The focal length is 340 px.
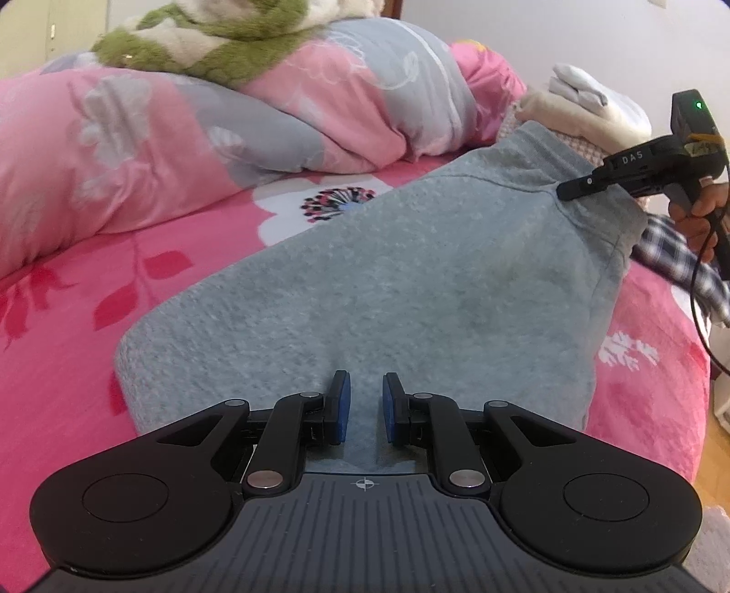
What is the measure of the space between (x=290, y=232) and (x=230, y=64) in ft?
0.709

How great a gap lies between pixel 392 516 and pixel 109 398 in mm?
211

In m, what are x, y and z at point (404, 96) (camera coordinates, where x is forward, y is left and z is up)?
(0.435, -0.055, 0.299)

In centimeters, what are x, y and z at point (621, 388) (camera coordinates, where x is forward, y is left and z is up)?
(20.8, -20.1, -7.0)

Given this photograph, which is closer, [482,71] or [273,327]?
[273,327]

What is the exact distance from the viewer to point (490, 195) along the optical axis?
0.270 meters

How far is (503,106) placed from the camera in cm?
64.2

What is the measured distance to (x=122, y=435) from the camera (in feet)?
0.503

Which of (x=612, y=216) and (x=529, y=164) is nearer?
(x=612, y=216)

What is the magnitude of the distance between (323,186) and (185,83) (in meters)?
0.234

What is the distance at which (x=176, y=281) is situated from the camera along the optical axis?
0.273 metres

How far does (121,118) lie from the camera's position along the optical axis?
25.3cm

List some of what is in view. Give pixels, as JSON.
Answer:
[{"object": "soft grey fleece garment", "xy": [411, 283]}, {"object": "pink flowered sheet", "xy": [59, 365]}]

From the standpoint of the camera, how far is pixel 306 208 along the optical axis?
40.0 cm

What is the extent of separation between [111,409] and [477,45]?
889 millimetres

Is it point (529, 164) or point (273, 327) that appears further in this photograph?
point (529, 164)

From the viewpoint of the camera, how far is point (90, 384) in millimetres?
175

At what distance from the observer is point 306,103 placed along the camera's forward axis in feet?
1.237
